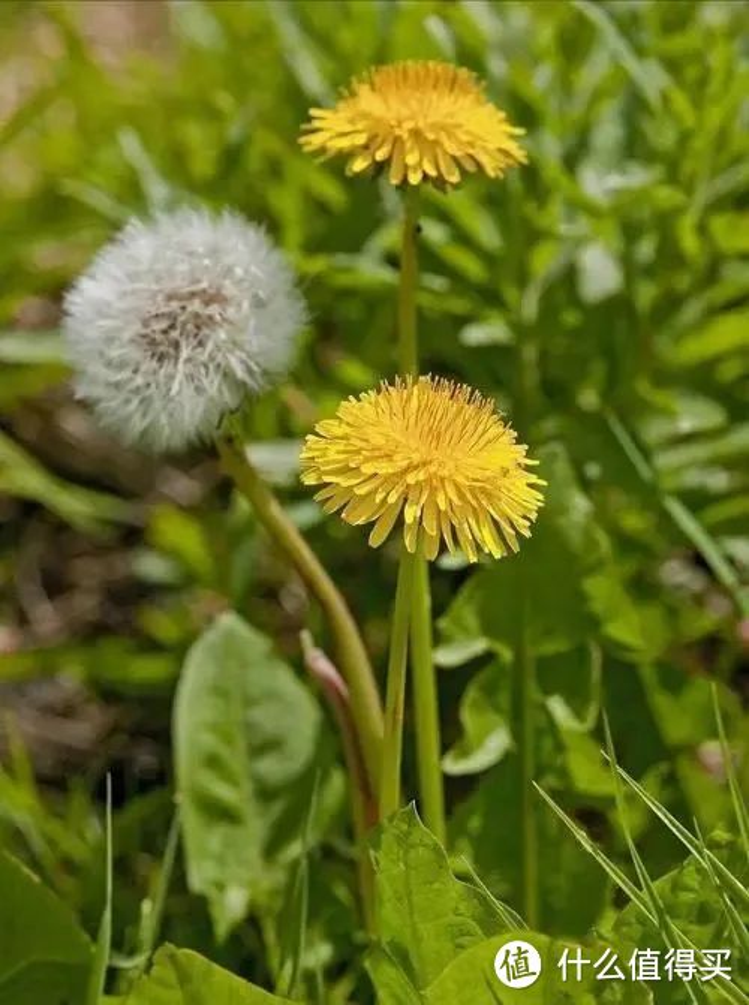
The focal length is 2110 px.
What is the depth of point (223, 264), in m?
0.378
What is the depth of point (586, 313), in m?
0.474
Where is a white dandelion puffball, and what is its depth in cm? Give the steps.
Location: (180, 324)
Endpoints: (99, 420), (264, 234)
Span in pixels = sqrt((264 - 99)^2 + (420 - 234)^2) = 249 px
Physical span: about 4.4 cm
Depth = focal length * physical span / span in pixels = 2110 * 4.4 / 249 = 37.3 cm
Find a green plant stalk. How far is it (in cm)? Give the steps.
Location: (421, 565)
Endpoints: (408, 192), (439, 839)
Span in pixels = sqrt((439 - 408)^2 + (839 - 192)^2) = 648 px
Physical span: about 11.2 cm
Depth = focal length * physical span / span in pixels = 2110 * 11.2 / 648 = 36.5 cm
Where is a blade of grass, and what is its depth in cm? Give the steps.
Location: (159, 896)
Endpoints: (141, 966), (179, 811)
Span in pixels = sqrt((179 - 141)^2 + (966 - 811)^2) = 160 px
Physical span: about 2.8 cm
Depth = focal length * physical span / span in pixels = 2110 * 2.8 / 160 = 36.9 cm
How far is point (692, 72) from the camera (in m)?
0.464
